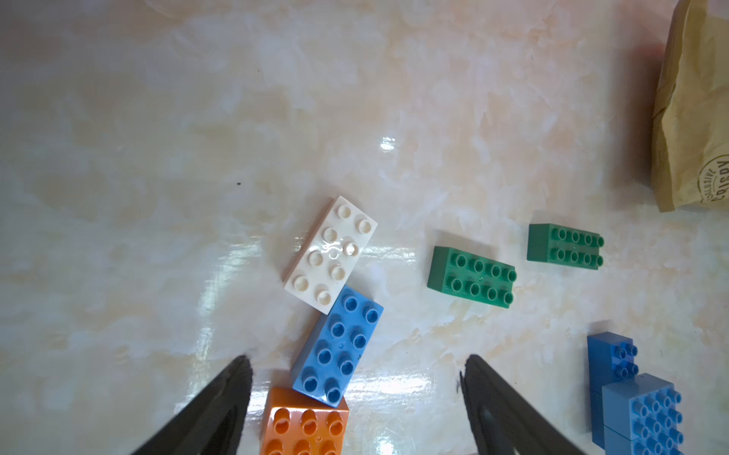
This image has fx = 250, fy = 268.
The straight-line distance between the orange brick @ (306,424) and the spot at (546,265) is 23.7 cm.
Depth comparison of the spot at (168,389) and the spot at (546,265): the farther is the spot at (546,265).
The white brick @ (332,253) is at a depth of 15.9 cm.
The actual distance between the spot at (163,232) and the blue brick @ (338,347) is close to 12.3 cm.
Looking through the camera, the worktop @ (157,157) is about 15.0 cm away.
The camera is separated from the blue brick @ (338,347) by 15.9 cm.
